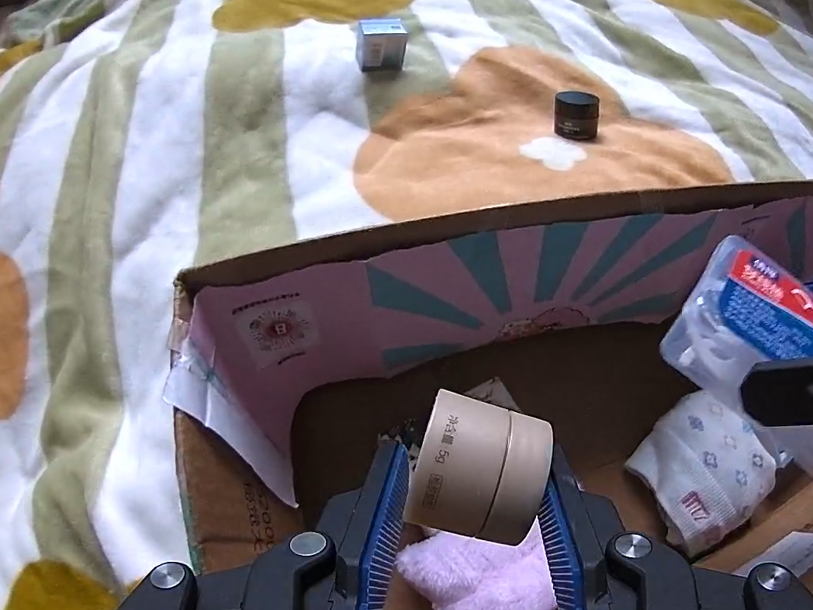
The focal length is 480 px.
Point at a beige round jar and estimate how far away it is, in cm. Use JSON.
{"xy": [482, 478], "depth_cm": 9.9}
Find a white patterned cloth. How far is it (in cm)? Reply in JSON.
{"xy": [704, 472], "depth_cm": 19.3}
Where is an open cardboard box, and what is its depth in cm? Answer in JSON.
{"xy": [471, 224], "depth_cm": 16.0}
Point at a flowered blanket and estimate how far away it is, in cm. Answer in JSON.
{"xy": [84, 171], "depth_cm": 25.9}
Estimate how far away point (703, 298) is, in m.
0.125
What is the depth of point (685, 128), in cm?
34.9
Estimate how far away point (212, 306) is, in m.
0.145
